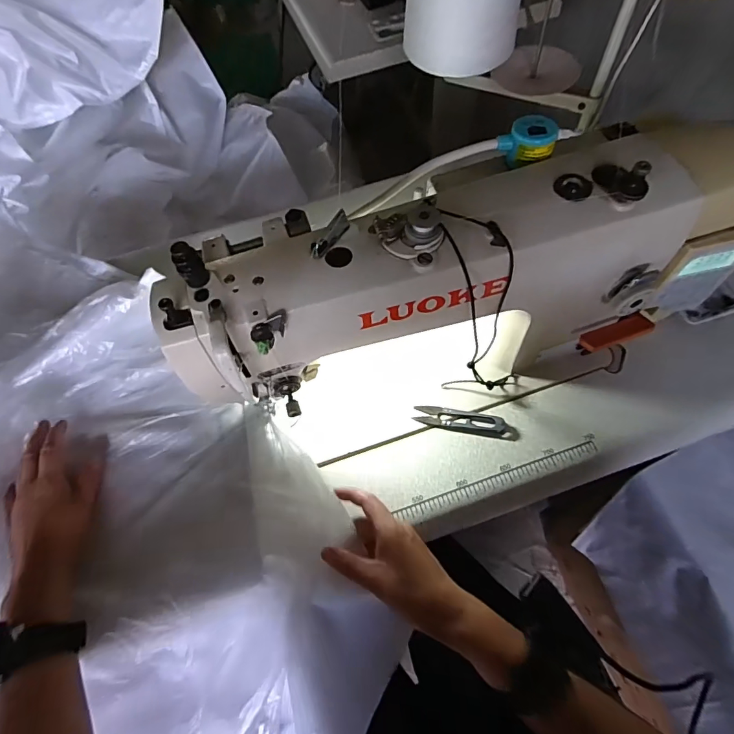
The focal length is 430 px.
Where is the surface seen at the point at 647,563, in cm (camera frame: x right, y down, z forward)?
(45.0, 31.5, 69.8)

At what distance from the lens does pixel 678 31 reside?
0.76 meters

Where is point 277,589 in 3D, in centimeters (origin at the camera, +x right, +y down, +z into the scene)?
(-8.5, 21.1, 41.3)

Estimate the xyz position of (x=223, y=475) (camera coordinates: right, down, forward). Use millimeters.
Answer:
(-160, 121, 486)

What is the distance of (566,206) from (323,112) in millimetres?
1253

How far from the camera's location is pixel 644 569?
2.319ft

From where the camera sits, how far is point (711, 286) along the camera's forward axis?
44.6cm

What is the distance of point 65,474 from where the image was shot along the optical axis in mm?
458

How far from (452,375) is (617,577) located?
1.846 feet

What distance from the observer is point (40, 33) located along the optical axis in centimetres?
81.6

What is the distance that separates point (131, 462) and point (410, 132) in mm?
1694

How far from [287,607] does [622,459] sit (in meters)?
0.38

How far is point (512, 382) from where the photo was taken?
518 mm

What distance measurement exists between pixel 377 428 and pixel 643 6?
605 millimetres

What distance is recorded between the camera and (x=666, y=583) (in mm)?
668

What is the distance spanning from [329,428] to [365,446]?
50 millimetres

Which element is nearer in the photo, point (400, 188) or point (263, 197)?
point (400, 188)

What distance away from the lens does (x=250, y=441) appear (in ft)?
1.63

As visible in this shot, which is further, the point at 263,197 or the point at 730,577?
the point at 263,197

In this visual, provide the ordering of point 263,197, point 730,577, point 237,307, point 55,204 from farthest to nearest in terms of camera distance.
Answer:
point 263,197
point 55,204
point 730,577
point 237,307

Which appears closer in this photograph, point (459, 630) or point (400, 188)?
point (459, 630)

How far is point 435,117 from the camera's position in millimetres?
1230

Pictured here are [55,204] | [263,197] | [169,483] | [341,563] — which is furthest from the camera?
[263,197]
